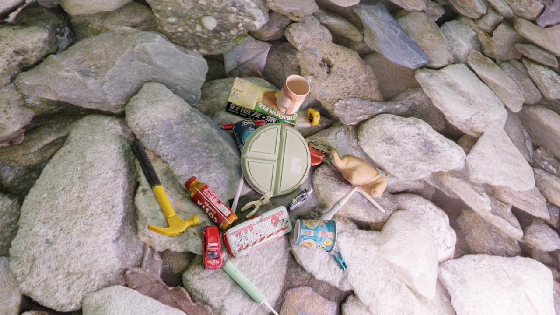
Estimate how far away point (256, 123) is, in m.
1.304
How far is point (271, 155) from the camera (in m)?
1.212
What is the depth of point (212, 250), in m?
1.054
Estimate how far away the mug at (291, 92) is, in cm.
129.9
